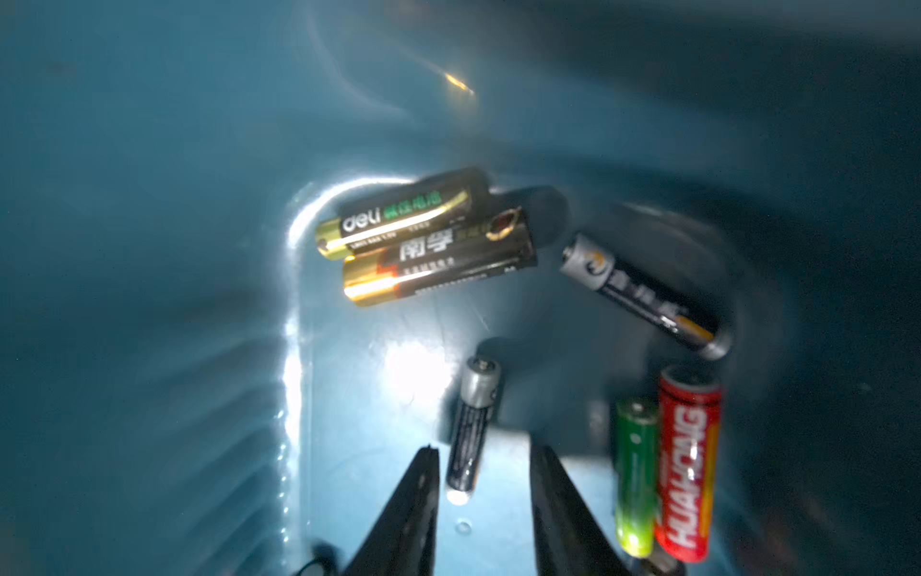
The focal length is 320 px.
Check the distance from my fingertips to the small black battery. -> about 0.013m
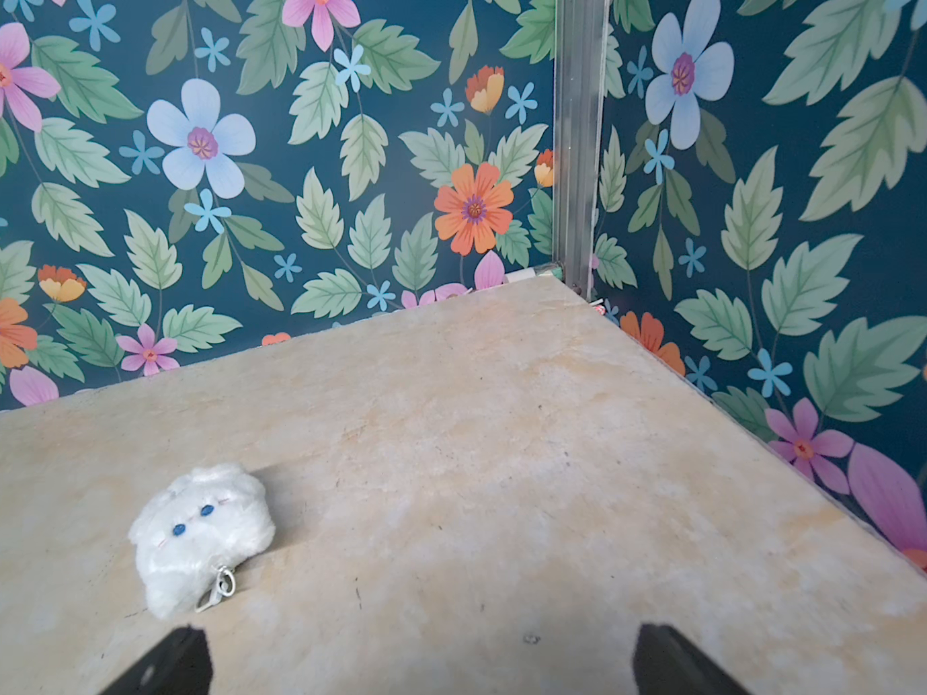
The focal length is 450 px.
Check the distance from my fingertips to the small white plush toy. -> about 0.177m
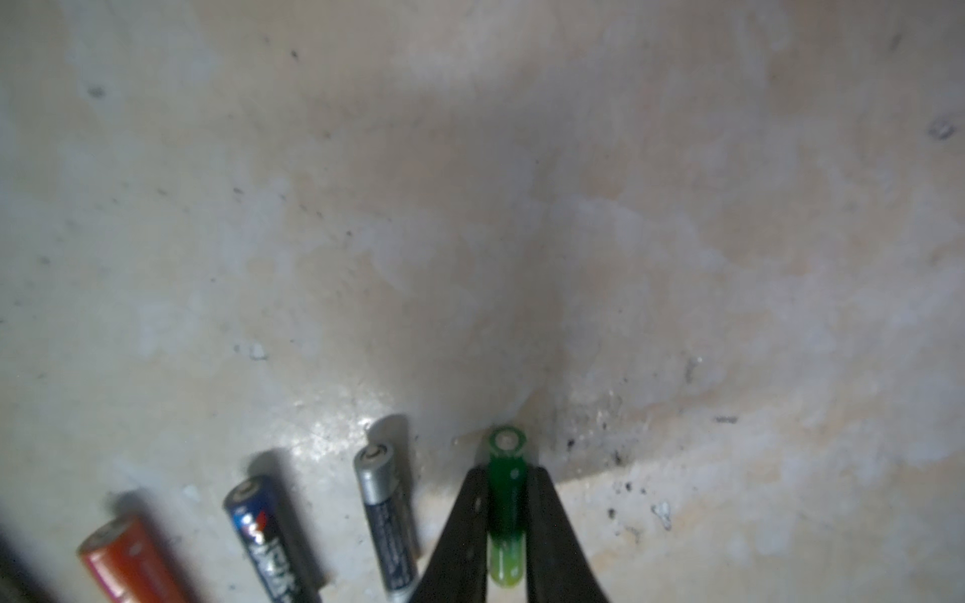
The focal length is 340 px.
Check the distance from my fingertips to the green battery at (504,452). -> about 0.017m
